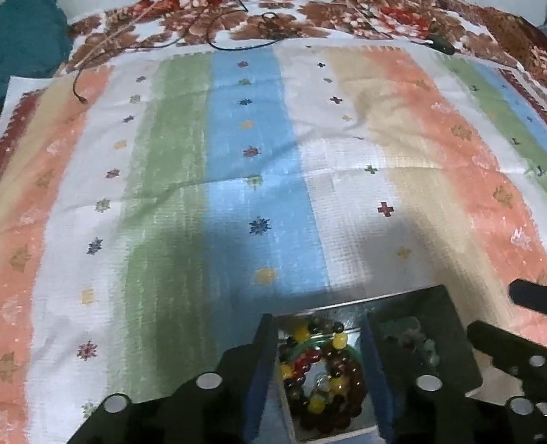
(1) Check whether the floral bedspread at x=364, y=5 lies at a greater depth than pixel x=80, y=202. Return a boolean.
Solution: true
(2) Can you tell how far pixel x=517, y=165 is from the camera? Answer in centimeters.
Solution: 40 cm or so.
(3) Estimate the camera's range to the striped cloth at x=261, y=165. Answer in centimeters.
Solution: That's 38 cm.
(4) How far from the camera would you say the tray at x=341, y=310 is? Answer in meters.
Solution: Estimated at 0.22 m.
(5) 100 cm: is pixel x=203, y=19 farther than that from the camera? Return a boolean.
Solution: false
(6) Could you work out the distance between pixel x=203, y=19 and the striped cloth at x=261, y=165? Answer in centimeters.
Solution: I'd say 55 cm.
